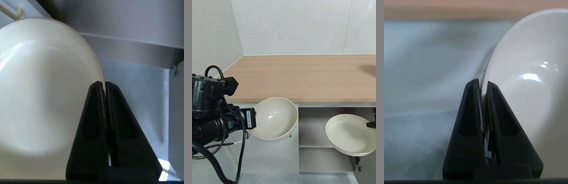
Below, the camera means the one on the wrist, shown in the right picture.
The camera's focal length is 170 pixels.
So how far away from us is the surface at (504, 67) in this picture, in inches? 5.6
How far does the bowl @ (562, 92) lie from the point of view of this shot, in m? 0.164
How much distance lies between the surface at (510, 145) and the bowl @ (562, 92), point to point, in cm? 12.0
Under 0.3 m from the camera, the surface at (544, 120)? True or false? True.
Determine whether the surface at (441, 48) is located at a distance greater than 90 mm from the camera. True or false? True.
